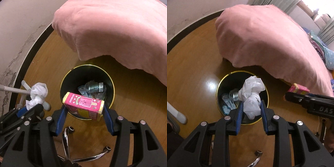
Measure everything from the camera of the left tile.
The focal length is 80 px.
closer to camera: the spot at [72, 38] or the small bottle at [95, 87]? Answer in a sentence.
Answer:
The nearer one is the spot at [72, 38].
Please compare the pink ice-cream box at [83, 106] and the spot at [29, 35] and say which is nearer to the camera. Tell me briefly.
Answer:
The pink ice-cream box at [83, 106].
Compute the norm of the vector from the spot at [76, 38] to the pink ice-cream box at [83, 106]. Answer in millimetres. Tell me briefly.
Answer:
roughly 267 mm
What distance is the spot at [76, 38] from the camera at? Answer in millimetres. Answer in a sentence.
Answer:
I'd estimate 265 mm.
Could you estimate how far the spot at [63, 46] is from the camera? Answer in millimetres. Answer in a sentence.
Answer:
I'd estimate 710 mm.
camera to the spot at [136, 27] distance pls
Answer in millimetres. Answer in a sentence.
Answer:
I'd estimate 145 mm.
